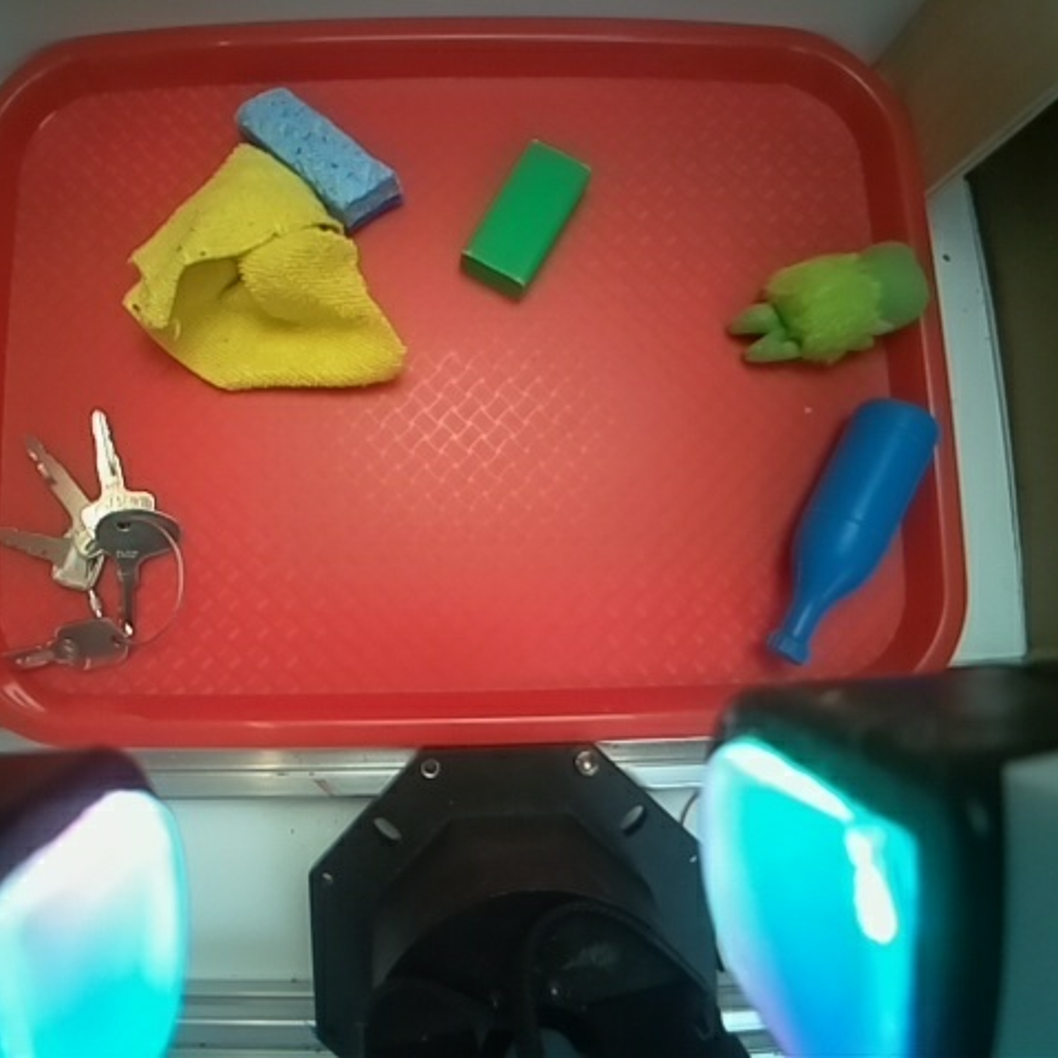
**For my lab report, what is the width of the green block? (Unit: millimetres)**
The real width of the green block is roughly 31 millimetres.

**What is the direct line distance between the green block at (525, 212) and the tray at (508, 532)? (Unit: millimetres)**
Between the green block and the tray, the distance is 131 millimetres.

